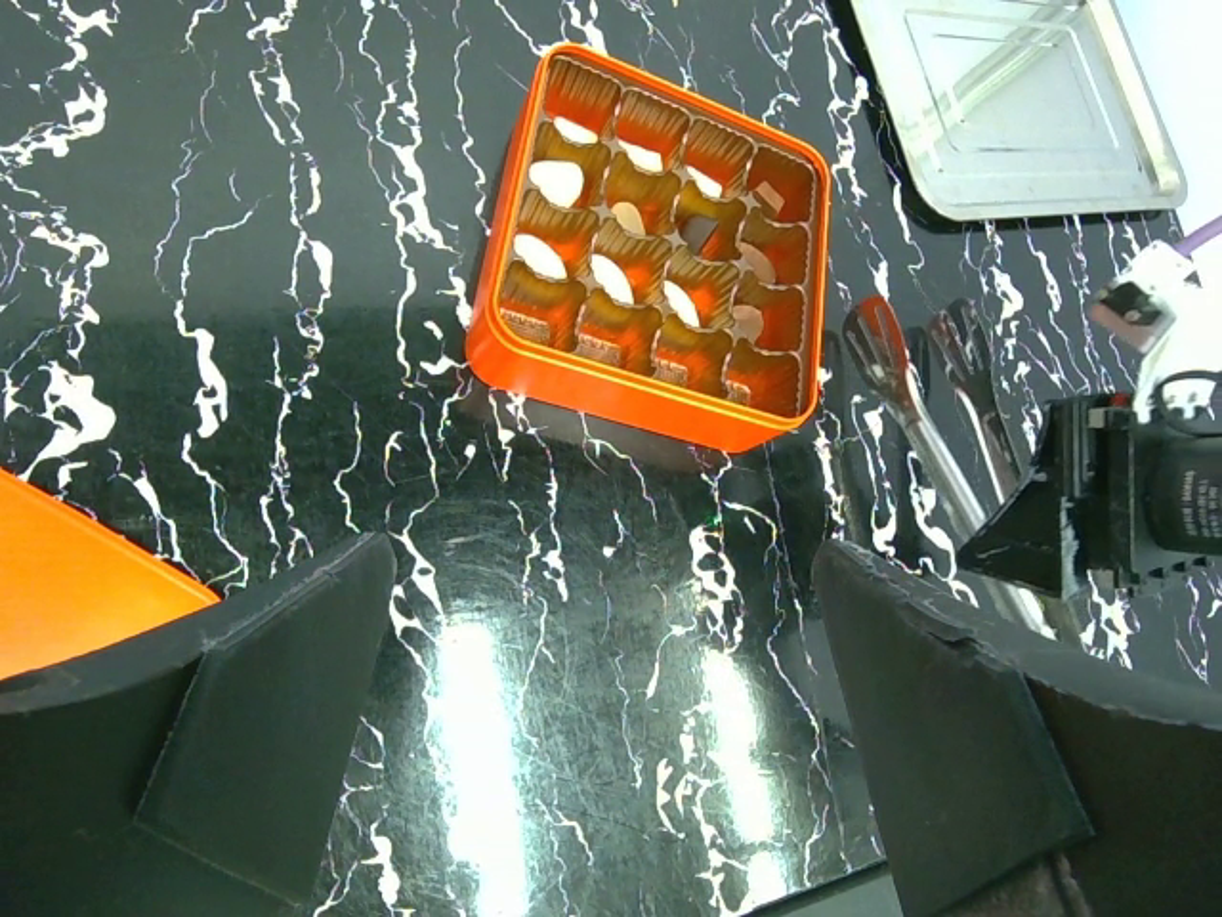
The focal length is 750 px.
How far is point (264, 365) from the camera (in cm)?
35.7
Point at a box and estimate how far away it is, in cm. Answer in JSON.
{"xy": [650, 402], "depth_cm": 38.4}
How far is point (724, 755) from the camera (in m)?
0.399
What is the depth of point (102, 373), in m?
0.330
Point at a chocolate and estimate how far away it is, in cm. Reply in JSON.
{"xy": [556, 184], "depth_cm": 40.8}
